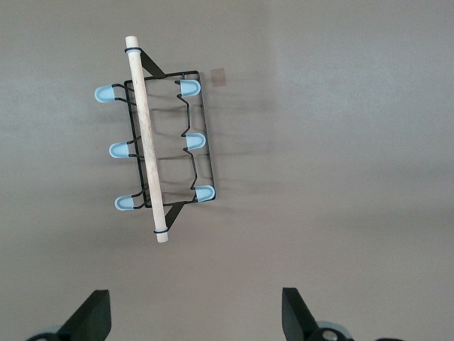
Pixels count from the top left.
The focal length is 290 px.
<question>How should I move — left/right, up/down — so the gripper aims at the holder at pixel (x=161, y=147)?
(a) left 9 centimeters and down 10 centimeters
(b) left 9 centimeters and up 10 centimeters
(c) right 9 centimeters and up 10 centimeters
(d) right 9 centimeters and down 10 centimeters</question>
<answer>(b)</answer>
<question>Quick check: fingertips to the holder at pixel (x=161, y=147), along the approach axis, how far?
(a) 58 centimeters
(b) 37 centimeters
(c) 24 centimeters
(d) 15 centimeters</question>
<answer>(b)</answer>
